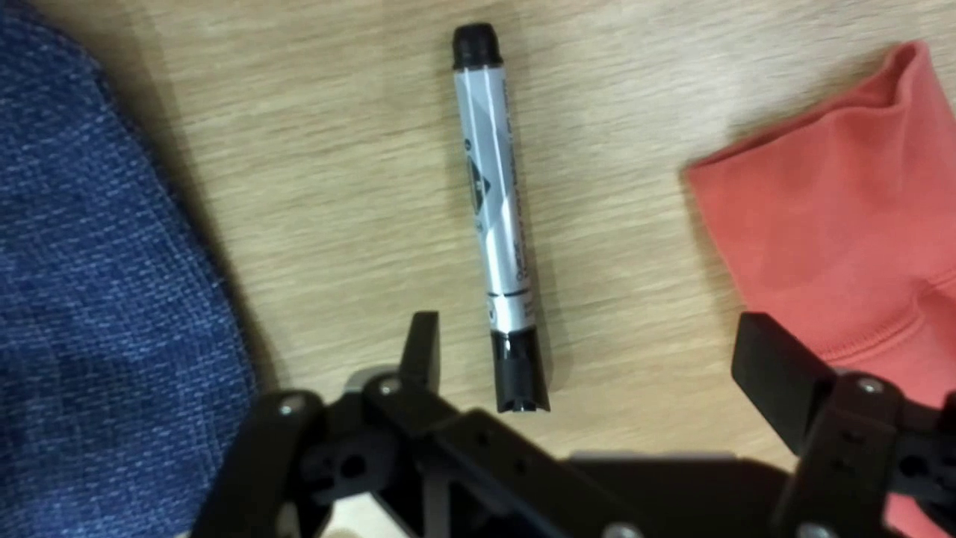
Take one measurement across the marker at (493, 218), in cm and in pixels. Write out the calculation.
Physical size ≈ 1.5 cm
Endpoints: (475, 221), (521, 215)
Size in the image = √((521 − 475)² + (221 − 215)²) = 46 px
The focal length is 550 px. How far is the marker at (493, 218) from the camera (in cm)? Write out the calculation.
Depth = focal length × physical size / size in the image = 550 × 1.5 / 46 = 17.9 cm
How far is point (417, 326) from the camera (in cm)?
14.5
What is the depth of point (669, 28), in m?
0.179
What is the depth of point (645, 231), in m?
0.200
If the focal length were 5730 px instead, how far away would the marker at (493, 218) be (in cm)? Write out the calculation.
Depth = focal length × physical size / size in the image = 5730 × 1.5 / 46 = 186.8 cm
